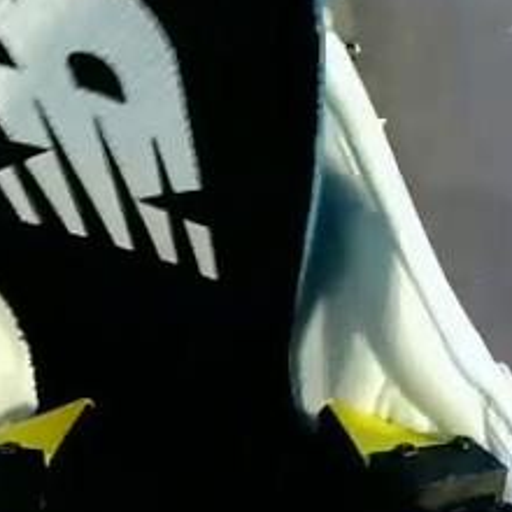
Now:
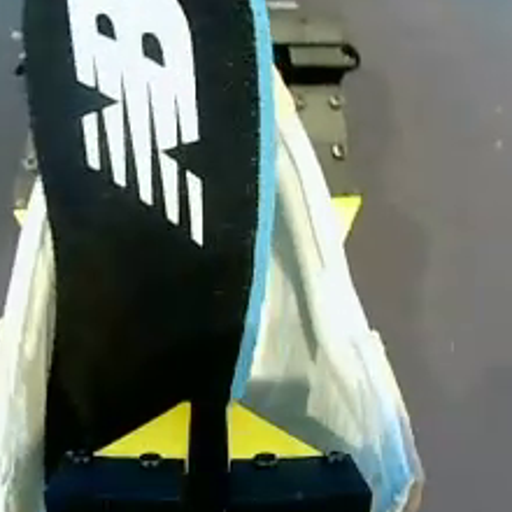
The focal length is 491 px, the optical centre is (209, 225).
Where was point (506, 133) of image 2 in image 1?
out of view
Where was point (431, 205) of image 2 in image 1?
[444, 105]
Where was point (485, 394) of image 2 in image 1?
[511, 328]
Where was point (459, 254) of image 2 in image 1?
[479, 165]
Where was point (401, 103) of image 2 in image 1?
out of view
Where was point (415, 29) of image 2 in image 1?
out of view
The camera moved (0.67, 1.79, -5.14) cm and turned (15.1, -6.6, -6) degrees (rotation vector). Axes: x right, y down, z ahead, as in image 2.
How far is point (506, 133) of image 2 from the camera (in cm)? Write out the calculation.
Same point in image 1: out of view, so can't triangulate
Estimated depth ≈ 22.4 cm
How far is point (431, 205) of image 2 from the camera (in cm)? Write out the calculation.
Same point in image 1: (444, 105)
Lens distortion: too large to triangulate
Estimated depth ≈ 21.2 cm
